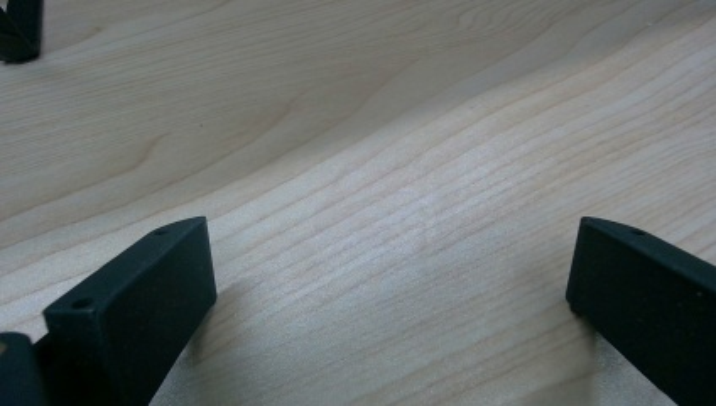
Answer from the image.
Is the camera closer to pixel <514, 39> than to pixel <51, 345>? No.
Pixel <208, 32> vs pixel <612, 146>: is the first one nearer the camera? No.
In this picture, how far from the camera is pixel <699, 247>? Around 0.143 m.
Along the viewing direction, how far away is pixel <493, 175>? Around 0.163 m.
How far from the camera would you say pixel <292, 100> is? Around 0.190 m.
